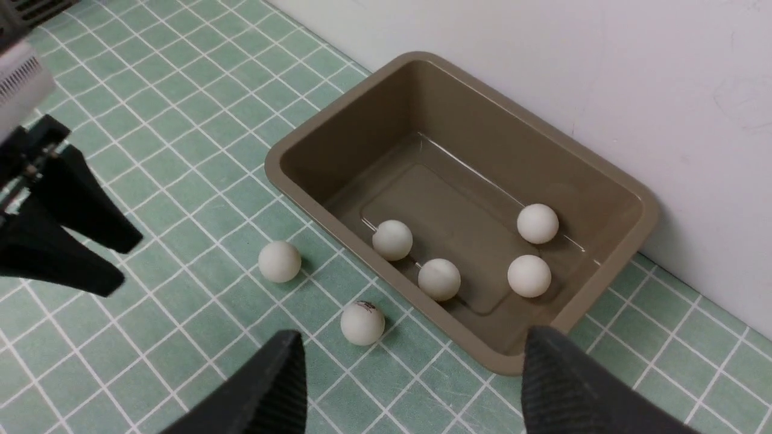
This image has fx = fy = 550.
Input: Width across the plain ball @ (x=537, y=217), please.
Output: Roughly 4.0 cm.
